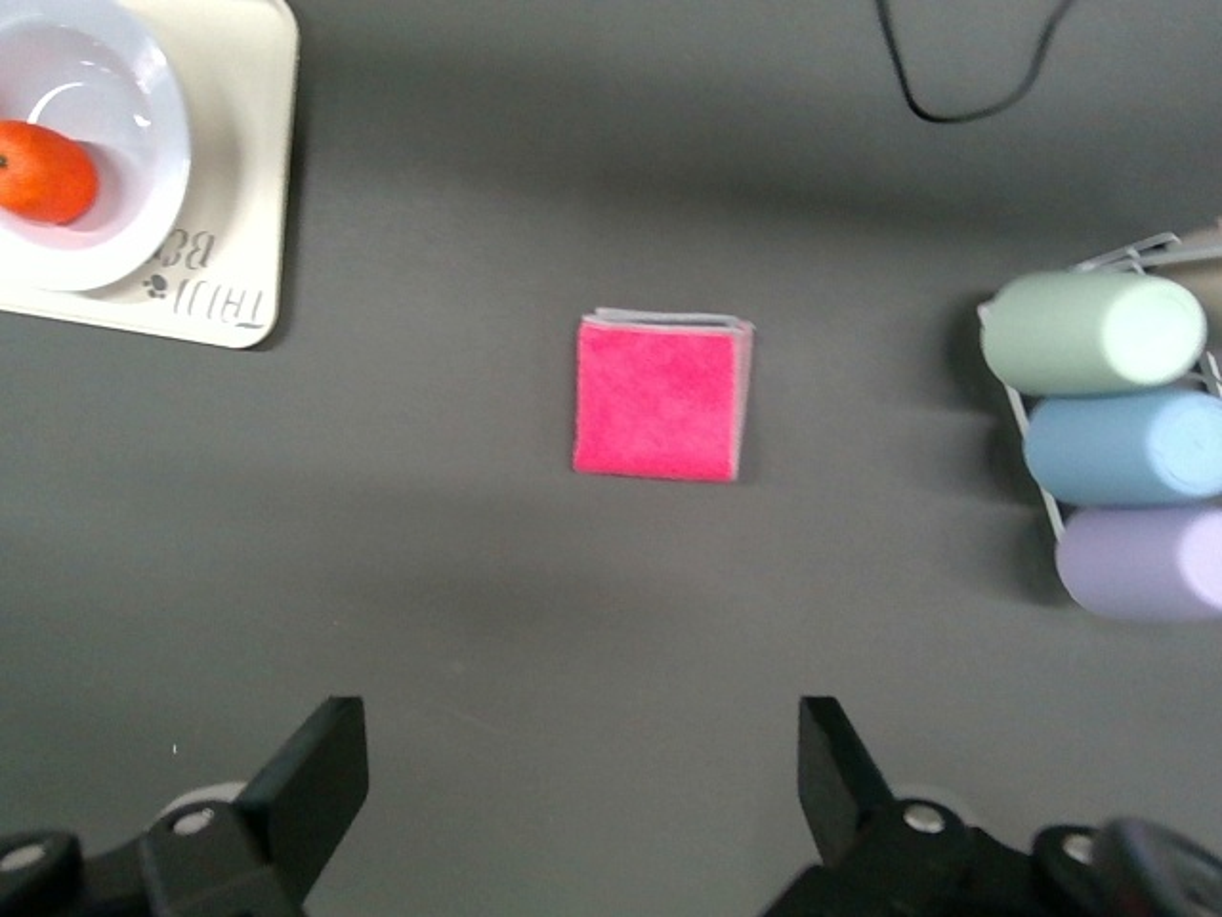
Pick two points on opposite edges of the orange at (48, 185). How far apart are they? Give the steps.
True size ~ 6.7 cm
Endpoints: (48, 128), (48, 222)
Size in the image = 222 - 128 = 94 px
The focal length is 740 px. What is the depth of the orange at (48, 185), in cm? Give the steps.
Depth = focal length * true size / size in the image = 740 * 6.7 / 94 = 52.7 cm
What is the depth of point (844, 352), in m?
0.534
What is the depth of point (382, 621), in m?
0.608
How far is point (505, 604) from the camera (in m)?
0.593
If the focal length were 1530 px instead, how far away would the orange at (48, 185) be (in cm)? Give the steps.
Depth = focal length * true size / size in the image = 1530 * 6.7 / 94 = 109.1 cm
